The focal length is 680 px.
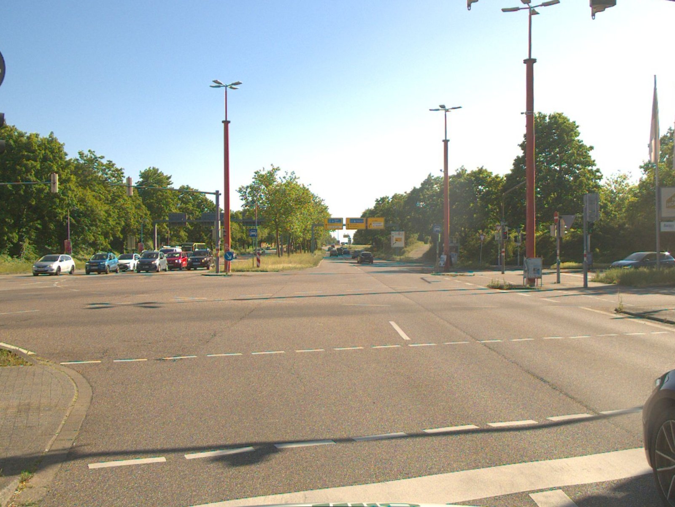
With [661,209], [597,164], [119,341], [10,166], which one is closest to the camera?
[119,341]

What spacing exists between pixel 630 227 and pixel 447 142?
81.9 feet

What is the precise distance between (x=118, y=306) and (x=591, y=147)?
5942 centimetres

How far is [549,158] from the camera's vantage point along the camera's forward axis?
64705 millimetres

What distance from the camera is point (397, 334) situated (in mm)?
12947

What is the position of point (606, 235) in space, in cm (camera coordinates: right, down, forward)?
(2664, -173, 6783)

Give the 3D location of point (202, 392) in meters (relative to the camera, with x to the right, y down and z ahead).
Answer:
(-1.53, 1.50, 7.73)

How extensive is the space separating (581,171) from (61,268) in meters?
49.8

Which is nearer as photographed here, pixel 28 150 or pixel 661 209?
pixel 661 209

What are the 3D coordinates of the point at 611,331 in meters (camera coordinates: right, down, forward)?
(5.53, 1.50, 13.84)

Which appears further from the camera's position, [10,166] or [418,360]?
[10,166]

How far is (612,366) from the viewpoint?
9.61 m

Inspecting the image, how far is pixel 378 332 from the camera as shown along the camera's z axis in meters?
13.3

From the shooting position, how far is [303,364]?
9582mm

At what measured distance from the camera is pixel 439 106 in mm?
54063

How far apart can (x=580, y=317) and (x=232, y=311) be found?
8.65 m

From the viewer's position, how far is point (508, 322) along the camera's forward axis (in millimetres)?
15329

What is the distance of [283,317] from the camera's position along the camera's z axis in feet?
52.6

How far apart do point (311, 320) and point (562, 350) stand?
237 inches

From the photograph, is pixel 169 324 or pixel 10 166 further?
pixel 10 166

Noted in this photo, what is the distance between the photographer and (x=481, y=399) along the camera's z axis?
7.39 metres

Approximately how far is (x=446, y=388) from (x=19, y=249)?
6705 cm

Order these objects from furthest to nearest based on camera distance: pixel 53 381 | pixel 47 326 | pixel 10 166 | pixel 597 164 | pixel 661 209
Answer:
pixel 597 164 > pixel 10 166 > pixel 661 209 > pixel 47 326 > pixel 53 381
